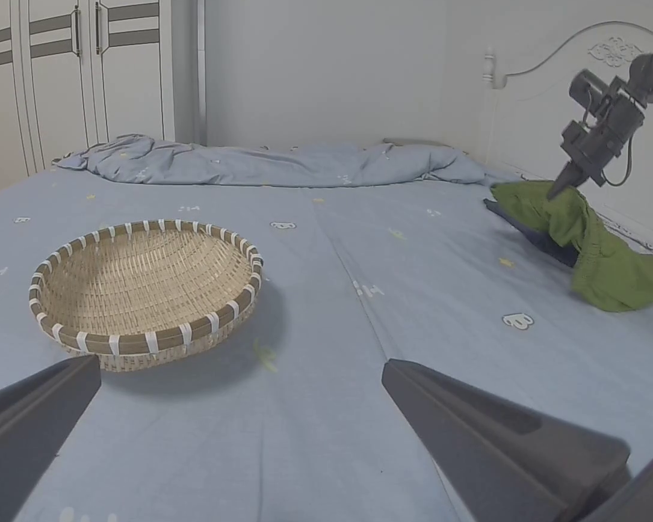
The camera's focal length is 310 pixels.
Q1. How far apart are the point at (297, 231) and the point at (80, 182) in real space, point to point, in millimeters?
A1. ~714 millimeters

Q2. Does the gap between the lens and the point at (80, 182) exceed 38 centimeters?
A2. Yes

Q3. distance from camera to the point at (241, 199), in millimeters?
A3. Roughly 743 millimeters from the viewpoint.

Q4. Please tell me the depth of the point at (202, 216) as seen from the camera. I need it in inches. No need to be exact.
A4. Somewhere near 25 inches.

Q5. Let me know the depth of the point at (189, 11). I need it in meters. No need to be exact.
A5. Depth: 1.24 meters.

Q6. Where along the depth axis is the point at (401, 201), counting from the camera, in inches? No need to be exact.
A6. It's 34 inches away.

